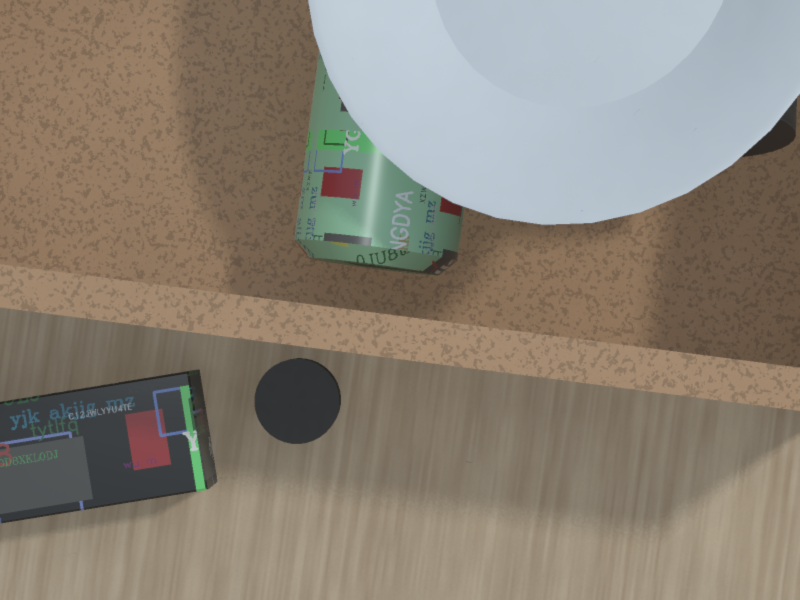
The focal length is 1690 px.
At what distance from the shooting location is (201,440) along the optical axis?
63.2 cm

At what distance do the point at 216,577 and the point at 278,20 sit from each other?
220 mm

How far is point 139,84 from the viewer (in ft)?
2.170

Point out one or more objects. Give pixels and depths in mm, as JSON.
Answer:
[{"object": "cap", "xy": [297, 400], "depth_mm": 644}]

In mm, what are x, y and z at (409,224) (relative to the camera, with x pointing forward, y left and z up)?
(601, -3, 27)

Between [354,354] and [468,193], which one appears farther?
[354,354]

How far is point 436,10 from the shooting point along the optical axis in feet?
1.916

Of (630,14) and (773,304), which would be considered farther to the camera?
(773,304)

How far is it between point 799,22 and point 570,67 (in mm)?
79

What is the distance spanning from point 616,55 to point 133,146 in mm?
205

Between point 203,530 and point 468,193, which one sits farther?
point 203,530

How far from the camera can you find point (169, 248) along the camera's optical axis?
66.0 cm

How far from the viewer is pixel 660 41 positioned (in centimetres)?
55.4

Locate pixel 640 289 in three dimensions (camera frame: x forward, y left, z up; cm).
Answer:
(66.0, -9.4, 0.4)

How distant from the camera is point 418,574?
0.661 metres

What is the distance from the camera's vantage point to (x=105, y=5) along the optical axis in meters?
0.662

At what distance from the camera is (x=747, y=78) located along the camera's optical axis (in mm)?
533

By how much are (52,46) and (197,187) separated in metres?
0.080
